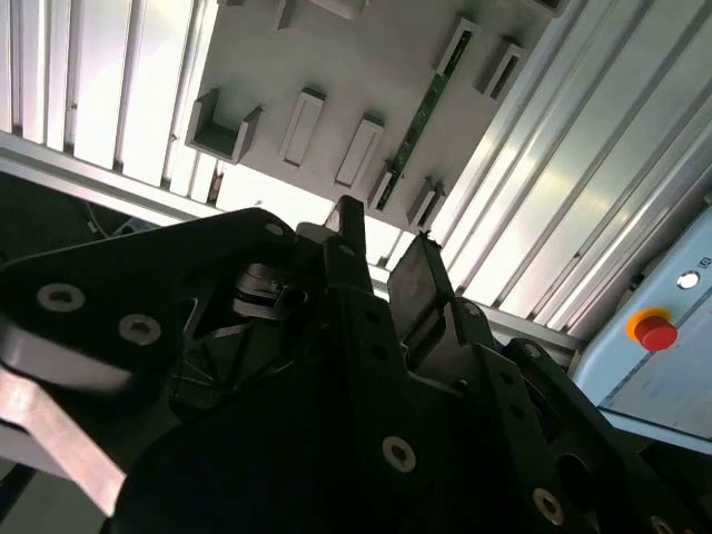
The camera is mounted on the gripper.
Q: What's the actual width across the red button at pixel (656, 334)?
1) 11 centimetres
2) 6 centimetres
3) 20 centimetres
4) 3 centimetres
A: 4)
